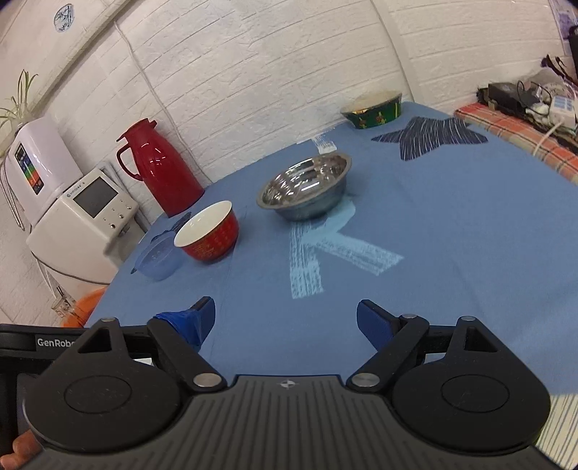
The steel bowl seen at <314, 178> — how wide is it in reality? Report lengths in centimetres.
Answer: 11.3 cm
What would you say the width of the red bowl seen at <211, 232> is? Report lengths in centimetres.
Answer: 8.8 cm
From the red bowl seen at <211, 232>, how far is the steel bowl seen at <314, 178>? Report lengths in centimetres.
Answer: 17.0 cm
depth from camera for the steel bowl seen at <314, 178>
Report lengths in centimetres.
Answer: 40.0 cm
